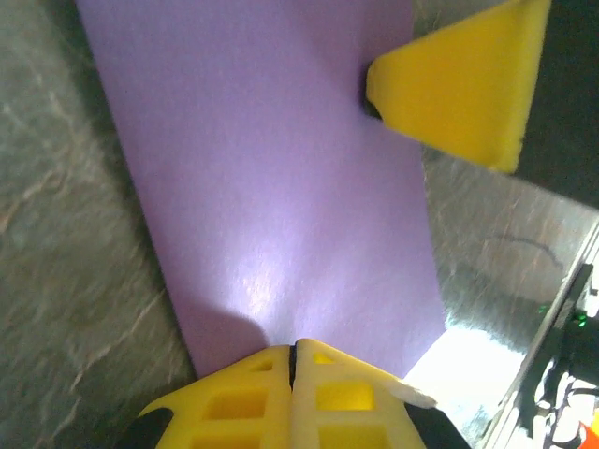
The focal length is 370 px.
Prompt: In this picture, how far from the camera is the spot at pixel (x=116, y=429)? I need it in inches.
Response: 2.6 inches

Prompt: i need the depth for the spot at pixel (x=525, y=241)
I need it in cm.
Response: 23.2 centimetres

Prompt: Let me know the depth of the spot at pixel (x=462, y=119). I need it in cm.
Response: 8.1 centimetres

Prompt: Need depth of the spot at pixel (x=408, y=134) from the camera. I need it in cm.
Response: 9.1 centimetres

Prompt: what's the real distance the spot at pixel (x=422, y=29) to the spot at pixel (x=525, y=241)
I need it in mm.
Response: 175 millimetres

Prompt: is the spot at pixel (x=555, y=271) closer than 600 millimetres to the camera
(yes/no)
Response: yes

